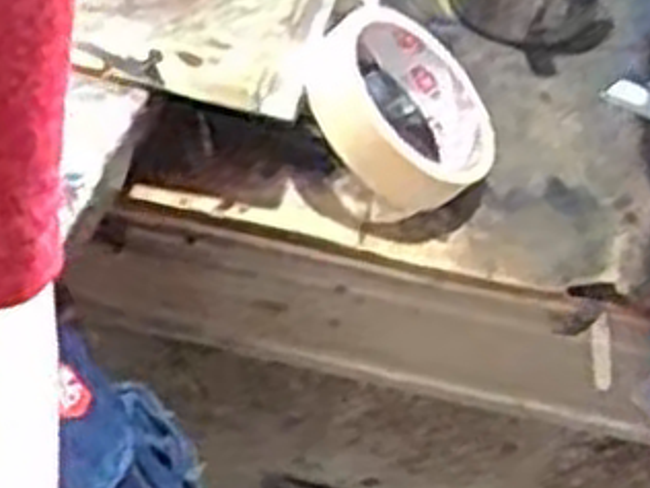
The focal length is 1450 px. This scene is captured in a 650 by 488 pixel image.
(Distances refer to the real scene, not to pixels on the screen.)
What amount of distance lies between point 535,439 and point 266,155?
0.84m

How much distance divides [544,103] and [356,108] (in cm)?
15.2

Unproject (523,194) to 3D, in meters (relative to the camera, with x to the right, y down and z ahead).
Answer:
(0.091, -0.023, 0.678)

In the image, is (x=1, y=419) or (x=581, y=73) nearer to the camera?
(x=1, y=419)

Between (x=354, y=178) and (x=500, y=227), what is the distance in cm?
6.9

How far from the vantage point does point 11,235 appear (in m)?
0.28

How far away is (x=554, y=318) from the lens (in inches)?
24.88

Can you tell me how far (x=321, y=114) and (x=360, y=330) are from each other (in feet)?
0.36

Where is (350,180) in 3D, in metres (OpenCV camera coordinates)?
(0.011, -0.028, 0.639)

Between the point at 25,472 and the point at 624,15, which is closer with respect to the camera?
the point at 25,472

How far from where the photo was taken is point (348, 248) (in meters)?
0.63

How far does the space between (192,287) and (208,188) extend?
0.06m

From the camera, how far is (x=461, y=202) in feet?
2.13

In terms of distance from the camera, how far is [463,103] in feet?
2.21

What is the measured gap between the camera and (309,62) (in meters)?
0.63

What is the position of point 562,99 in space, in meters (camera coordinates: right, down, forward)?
(0.117, -0.071, 0.732)

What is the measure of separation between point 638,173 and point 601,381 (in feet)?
0.34

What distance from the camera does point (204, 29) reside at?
636 millimetres

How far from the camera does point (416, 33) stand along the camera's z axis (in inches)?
25.85

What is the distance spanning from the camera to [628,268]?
624 millimetres
